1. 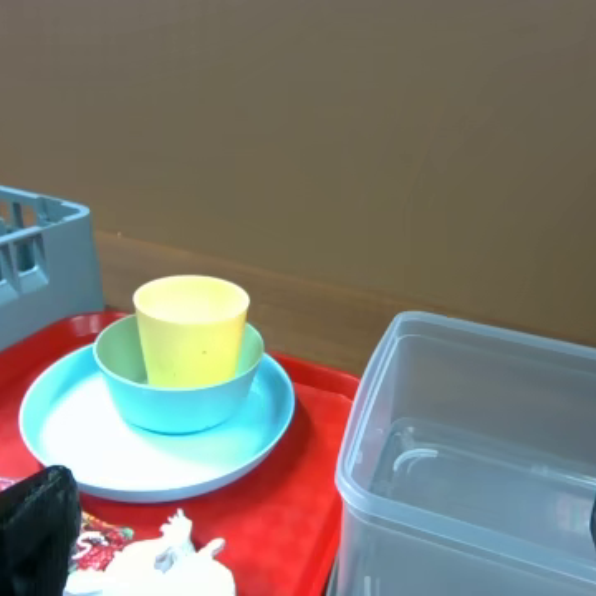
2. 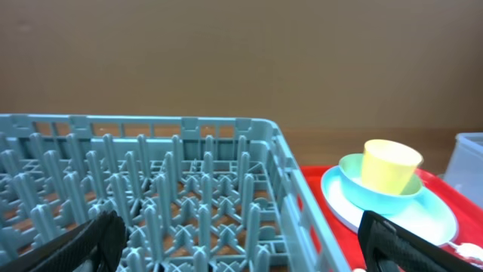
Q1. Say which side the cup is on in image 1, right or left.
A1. left

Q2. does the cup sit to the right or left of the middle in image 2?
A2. right

